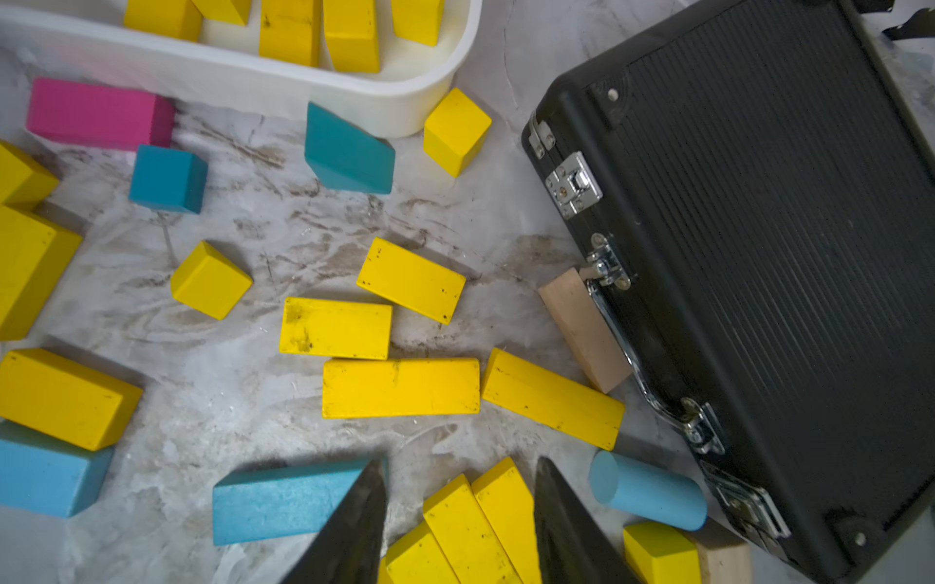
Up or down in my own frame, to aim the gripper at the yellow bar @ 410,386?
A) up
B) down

B

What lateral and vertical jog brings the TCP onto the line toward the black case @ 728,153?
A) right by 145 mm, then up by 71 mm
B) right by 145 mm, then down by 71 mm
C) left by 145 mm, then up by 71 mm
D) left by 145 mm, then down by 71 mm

A

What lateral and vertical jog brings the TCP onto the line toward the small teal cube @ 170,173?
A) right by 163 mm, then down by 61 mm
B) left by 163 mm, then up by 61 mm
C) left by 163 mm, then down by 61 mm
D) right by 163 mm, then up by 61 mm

B

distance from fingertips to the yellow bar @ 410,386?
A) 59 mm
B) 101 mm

B

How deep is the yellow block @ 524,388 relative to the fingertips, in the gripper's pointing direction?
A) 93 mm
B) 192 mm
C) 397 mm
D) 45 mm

A

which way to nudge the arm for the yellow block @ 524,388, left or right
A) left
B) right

B

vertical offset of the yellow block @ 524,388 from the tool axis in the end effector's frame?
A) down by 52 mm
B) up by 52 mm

A

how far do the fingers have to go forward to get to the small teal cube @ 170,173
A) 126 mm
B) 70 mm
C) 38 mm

A

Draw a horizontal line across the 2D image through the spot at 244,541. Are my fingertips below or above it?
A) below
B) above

B

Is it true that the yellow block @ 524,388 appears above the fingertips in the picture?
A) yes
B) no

A

